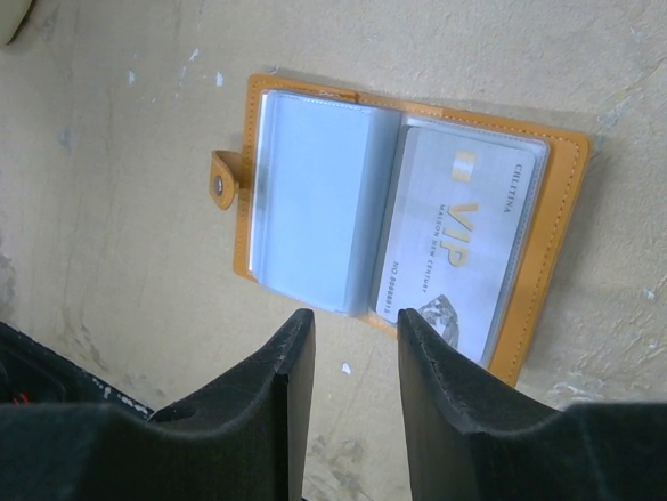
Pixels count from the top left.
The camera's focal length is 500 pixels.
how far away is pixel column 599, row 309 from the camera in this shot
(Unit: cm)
18.3 cm
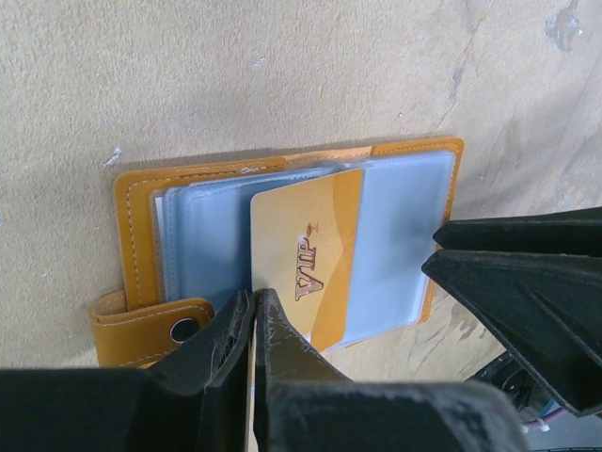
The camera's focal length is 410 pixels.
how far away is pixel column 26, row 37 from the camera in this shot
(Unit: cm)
9.4 cm
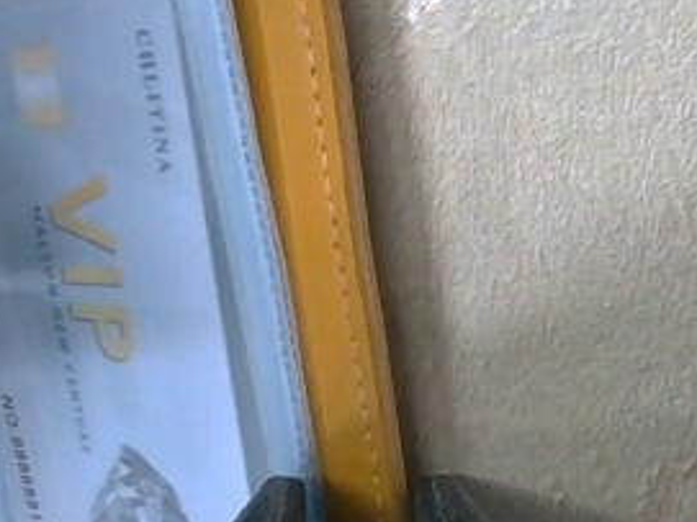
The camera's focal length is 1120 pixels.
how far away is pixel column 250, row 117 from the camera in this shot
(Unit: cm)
14.0 cm
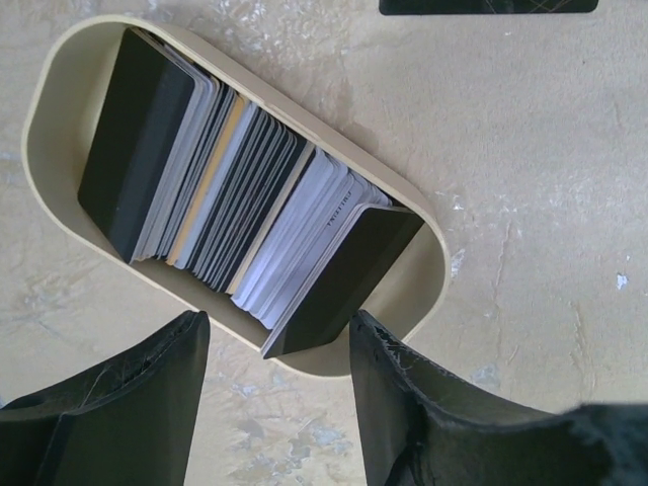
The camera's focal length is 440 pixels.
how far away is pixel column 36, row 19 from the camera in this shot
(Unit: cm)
19.9 cm
